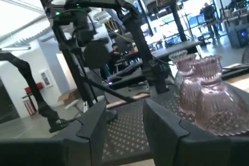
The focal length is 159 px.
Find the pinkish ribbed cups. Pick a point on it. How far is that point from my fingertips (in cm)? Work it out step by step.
Where the fingertips would meet: pixel (126, 106), depth ≈ 10.9 cm
Pinkish ribbed cups: pixel (210, 95), depth ≈ 19.8 cm
Forward = object depth - fingertip depth = 19.8 - 10.9 = 8.9 cm
Right of the fingertips ≈ 11.6 cm
Down from the fingertips ≈ 0.2 cm
Total distance = √(forward² + right² + down²) = √(8.9² + 11.6² + 0.2²) = 14.6 cm
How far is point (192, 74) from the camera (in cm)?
21.9
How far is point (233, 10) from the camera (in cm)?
396.5
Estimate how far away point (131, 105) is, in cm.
40.9
